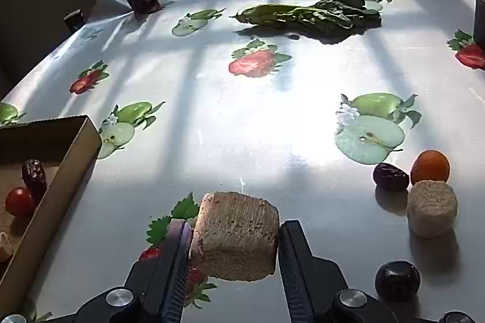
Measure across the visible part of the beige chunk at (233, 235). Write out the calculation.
True size: about 2.6 cm
Edges: (193, 232), (276, 240)
Size in pixels = sqrt((276 - 193)^2 + (240 - 232)^2) = 83 px
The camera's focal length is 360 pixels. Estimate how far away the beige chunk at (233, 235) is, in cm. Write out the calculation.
Depth = focal length * true size / size in pixels = 360 * 2.6 / 83 = 11.3 cm
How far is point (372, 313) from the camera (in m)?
0.071
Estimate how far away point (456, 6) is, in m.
0.402
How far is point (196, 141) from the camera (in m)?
0.336
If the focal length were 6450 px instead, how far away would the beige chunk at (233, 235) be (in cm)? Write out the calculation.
Depth = focal length * true size / size in pixels = 6450 * 2.6 / 83 = 202.0 cm
